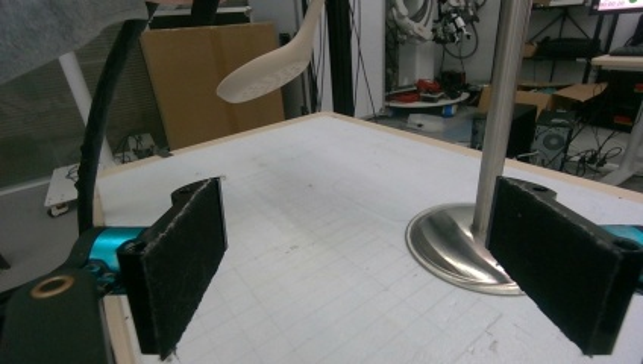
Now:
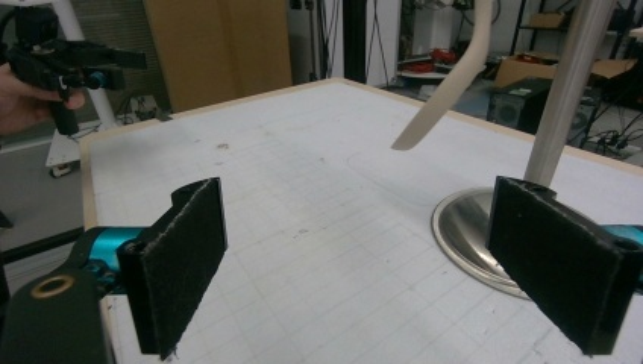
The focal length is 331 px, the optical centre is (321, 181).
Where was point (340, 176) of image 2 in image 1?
[326, 199]
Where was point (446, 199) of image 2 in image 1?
[420, 214]
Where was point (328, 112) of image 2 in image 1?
[316, 144]
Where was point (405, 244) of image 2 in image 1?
[382, 254]
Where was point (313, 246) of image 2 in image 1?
[302, 259]
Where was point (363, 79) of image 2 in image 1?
[351, 111]
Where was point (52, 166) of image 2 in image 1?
[50, 205]
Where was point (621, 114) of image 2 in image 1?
[595, 133]
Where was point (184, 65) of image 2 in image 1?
[181, 105]
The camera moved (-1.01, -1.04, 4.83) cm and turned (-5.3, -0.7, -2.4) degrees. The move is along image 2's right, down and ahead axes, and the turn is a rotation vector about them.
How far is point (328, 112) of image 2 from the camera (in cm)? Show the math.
Match in image 1: (316, 144)
Lens distortion: small
Corrected for the turn = (316, 144) rotated by (5.3, 0.7, 2.4) degrees = (322, 113)
Parallax in x = 322 - 328 = -6 px, too small to triangulate
Depth ~ 58.7 cm
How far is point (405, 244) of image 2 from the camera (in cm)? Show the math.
Match in image 1: (382, 254)
Lens distortion: small
Corrected for the turn = (382, 254) rotated by (5.3, 0.7, 2.4) degrees = (383, 225)
Parallax in x = 383 - 405 = -22 px
Pixels from centre = 383 - 321 = 62 px
Depth = (focal length * move right - pixels from centre * move ahead) / parallax = (331 * (-1.01) - 62 * 4.83) / (-22) = (-334.31 - 299.46) / (-22) = -633.77 / (-22) = 28.8 cm
